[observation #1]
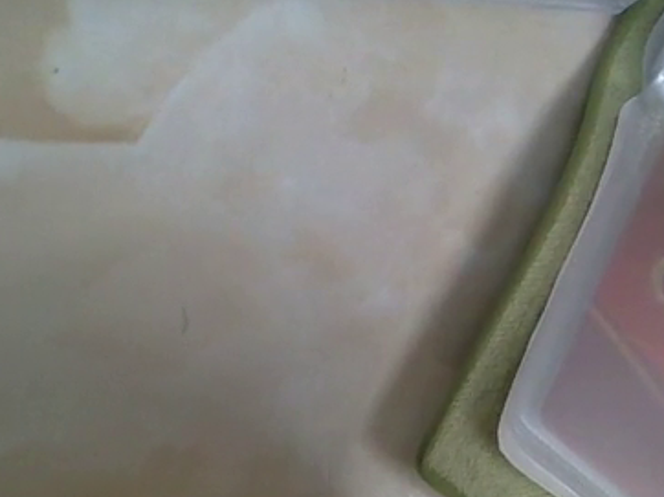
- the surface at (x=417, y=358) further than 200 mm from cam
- no
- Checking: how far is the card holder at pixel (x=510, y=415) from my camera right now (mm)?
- about 99 mm
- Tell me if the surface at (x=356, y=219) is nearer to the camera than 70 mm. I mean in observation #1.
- no
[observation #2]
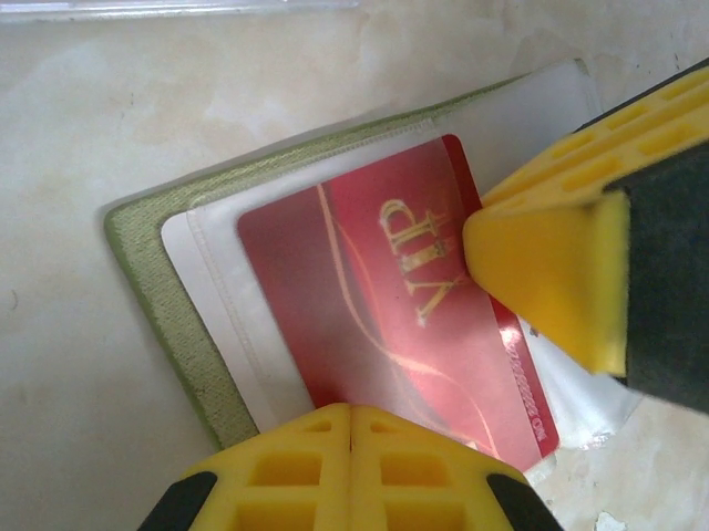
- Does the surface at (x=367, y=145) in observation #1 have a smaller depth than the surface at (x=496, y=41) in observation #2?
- yes
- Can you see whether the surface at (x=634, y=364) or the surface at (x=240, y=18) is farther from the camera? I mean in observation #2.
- the surface at (x=240, y=18)
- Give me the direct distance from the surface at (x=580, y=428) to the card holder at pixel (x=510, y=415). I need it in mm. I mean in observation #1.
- about 13 mm
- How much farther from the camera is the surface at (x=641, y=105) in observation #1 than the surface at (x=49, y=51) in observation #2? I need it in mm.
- 39 mm
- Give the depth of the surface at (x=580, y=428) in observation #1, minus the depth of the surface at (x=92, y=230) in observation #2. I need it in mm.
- 25 mm
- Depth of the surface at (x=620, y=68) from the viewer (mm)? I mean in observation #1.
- about 124 mm
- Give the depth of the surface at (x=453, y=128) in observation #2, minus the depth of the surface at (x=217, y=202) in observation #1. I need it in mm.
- 21 mm
